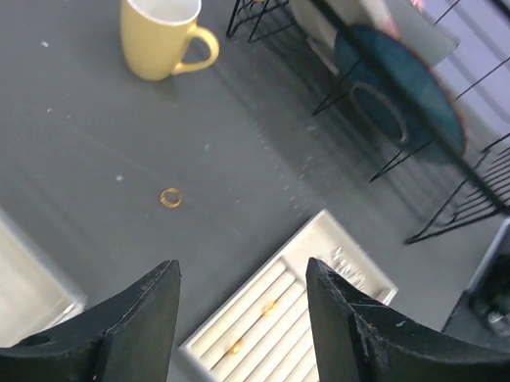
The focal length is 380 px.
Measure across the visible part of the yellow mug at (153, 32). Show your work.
True span ~ 9.9 cm
Edges: (120, 32), (210, 32)
Span in pixels = 210 - 120 = 90 px
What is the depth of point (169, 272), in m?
0.13
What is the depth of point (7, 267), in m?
0.31
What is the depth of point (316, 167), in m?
0.52
